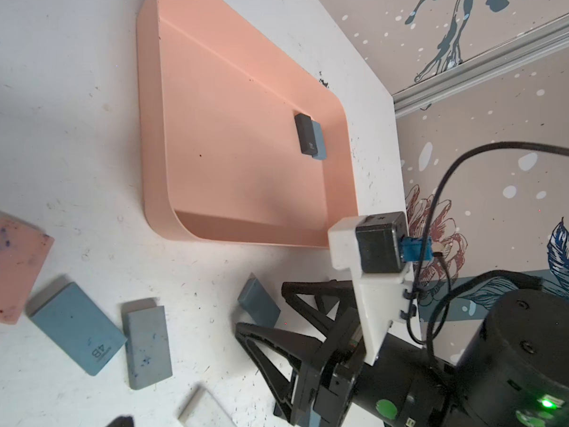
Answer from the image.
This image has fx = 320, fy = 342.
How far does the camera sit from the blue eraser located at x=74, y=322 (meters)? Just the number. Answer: 0.171
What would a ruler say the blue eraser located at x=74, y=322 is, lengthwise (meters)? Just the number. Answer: 0.043
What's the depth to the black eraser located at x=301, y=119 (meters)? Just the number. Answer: 0.388
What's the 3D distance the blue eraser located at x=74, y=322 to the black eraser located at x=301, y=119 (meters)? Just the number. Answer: 0.313
